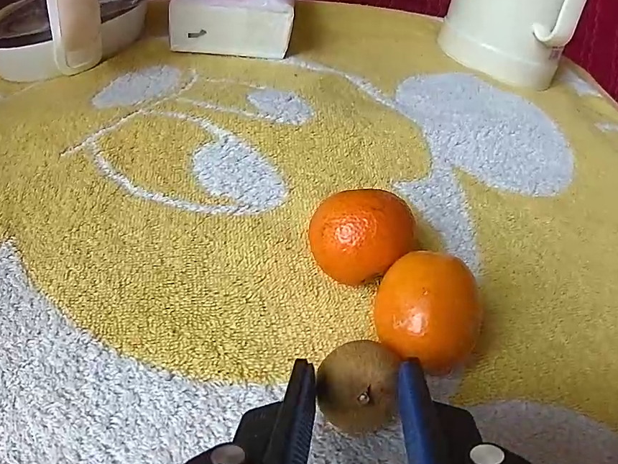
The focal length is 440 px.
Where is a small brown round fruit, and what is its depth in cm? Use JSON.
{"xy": [358, 373], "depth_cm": 12.2}
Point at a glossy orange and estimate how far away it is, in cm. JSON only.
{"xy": [426, 308], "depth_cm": 13.5}
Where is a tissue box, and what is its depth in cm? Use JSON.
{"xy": [251, 19], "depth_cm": 28.1}
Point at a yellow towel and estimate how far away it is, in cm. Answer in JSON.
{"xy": [43, 285], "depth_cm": 14.1}
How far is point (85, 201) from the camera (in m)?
0.174
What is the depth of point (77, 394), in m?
0.118
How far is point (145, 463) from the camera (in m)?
0.110
